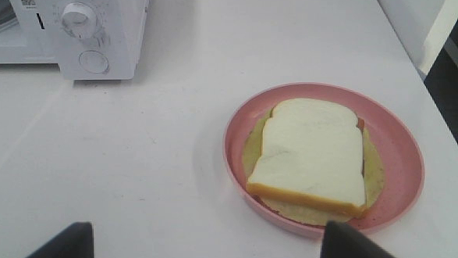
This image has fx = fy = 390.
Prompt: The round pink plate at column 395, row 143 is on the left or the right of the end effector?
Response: Right!

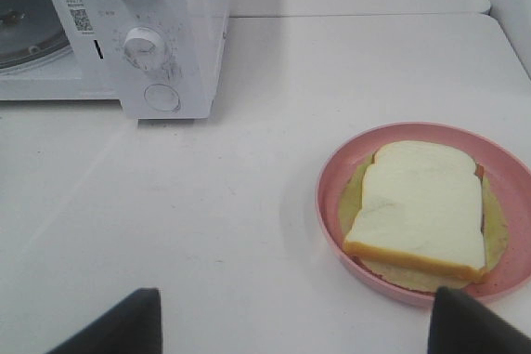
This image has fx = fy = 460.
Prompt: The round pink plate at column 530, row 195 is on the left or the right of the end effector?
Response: Right!

